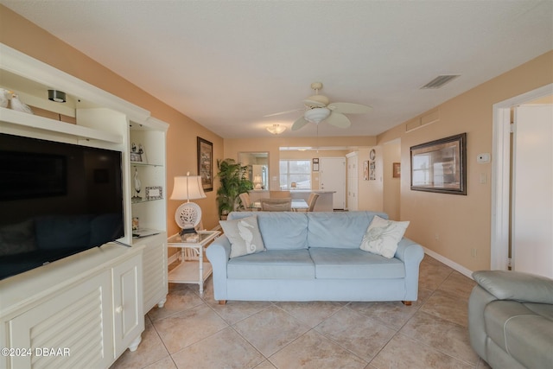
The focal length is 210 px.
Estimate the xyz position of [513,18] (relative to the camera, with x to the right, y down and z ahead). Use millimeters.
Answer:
(1642, -1148, 1479)

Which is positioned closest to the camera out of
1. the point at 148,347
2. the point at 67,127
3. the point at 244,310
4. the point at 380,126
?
the point at 67,127

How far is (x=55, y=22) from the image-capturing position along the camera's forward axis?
1479 mm

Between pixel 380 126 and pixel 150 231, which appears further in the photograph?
pixel 380 126

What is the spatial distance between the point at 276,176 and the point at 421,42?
14.3 ft

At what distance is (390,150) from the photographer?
5.44 metres

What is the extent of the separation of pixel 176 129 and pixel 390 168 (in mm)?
4990

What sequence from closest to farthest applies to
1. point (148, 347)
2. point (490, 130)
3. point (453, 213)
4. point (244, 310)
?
point (148, 347)
point (244, 310)
point (490, 130)
point (453, 213)

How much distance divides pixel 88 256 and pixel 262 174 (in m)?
6.08

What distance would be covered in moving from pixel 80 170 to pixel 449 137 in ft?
13.3

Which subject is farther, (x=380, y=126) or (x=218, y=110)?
(x=380, y=126)

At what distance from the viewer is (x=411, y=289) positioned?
6.79 ft

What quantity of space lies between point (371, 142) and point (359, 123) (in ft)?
5.14

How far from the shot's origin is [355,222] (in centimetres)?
259

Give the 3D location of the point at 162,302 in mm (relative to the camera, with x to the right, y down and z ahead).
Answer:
(-1116, 1145, 2082)

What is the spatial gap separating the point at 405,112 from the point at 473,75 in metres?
1.29

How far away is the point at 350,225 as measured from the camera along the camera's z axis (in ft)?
8.43

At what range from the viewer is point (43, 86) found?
1.26m

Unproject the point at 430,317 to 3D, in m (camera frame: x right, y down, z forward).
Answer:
(1.40, 1.21, 1.94)

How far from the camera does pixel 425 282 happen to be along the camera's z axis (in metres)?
2.62

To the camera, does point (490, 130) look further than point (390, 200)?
No

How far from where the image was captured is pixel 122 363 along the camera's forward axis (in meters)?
1.45

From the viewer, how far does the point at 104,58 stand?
193cm
